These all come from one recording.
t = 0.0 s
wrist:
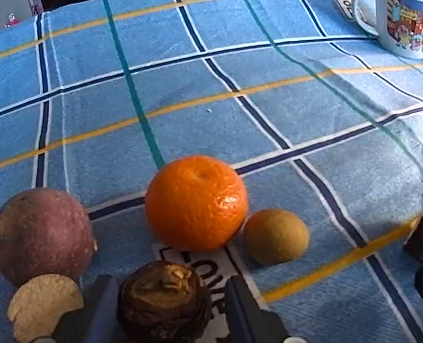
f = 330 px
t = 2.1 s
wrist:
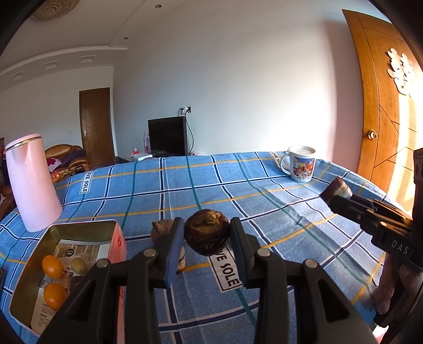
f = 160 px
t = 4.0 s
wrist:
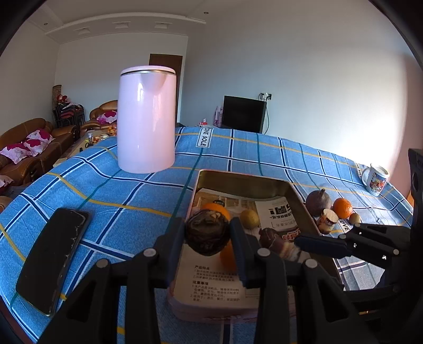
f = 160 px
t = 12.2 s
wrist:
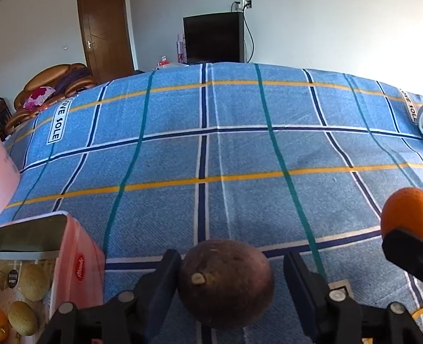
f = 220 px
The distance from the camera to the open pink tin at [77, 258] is 0.104 m.
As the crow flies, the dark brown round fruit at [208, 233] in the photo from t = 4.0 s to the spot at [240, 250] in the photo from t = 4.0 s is 0.035 m.
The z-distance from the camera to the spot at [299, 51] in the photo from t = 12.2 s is 1.128 m.
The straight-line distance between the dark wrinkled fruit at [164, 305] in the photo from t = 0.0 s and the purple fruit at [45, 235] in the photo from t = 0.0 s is 0.054 m.
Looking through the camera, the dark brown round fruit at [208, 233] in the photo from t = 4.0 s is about 0.111 m away.
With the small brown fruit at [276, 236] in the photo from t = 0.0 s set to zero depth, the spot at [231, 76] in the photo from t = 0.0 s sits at 0.140 m.
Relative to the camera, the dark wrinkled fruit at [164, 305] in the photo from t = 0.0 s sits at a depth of 0.108 m.
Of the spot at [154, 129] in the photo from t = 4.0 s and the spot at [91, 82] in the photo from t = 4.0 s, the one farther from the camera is the spot at [91, 82] in the photo from t = 4.0 s.
